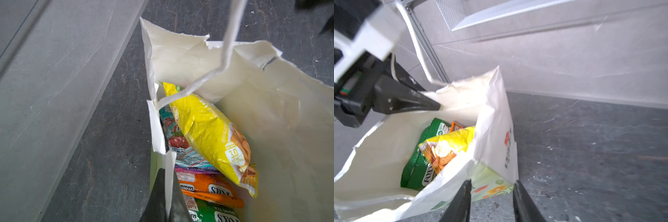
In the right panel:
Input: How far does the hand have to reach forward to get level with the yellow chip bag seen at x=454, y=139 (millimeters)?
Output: ~92 mm.
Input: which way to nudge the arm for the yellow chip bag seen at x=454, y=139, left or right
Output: Left.
